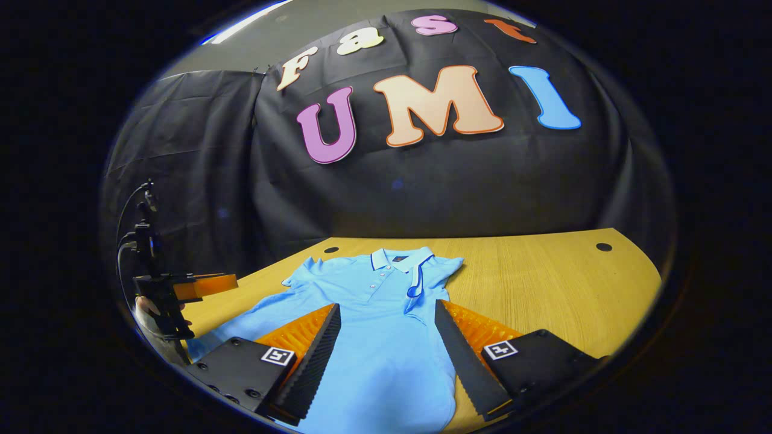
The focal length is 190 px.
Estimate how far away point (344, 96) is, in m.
0.55
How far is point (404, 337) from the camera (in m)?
0.22
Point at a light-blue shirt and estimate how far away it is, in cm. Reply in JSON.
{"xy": [395, 353], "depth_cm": 19.6}
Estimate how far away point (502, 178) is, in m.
0.47
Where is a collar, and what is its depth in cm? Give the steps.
Location: (419, 255)
Edge pixels: (371, 261), (426, 259)
Apparent size = sqrt((426 - 371)^2 + (261 - 259)^2) = 55 px
True size: about 14.3 cm
Depth = focal length * true size / apparent size = 190 * 14.3 / 55 = 49.4 cm
